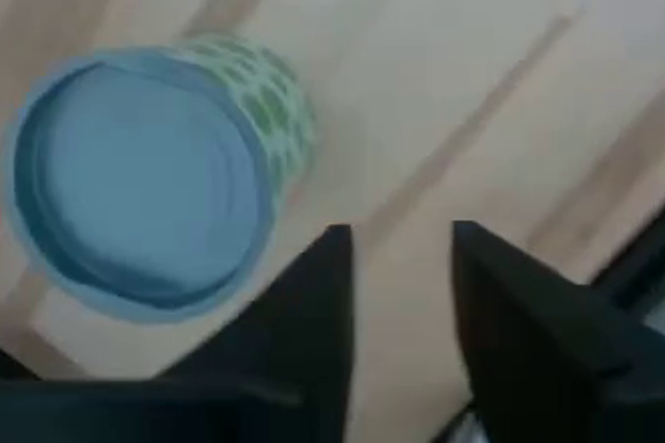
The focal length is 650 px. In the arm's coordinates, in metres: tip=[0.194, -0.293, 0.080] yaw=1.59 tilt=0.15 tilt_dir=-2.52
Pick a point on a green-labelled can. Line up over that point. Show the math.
Green-labelled can: pixel (153, 181)
Going straight down, the gripper lands at: (400, 135)
Error right in the image ≈ -0.058 m
Error up in the image ≈ -0.001 m
Image right, in the arm's axes = (cos(yaw), sin(yaw)) = (cos(1.59), sin(1.59)) = (-0.019, 1.000)
Image up, in the arm's axes = (-sin(yaw), cos(yaw)) = (-1.000, -0.019)
Move = error right × image right + error up × image up = -0.058 × (-0.019, 1.000) + (-0.001) × (-1.000, -0.019) = (0.002, -0.058) m
New position = tip + move = (0.194, -0.293) + (0.002, -0.058) = (0.196, -0.351) m
Length of the move = √(0.002² + (-0.058)²) = 0.058 m
Lined up before the move (within 0.02 m)? 0.058 ≥ 0.02, so no
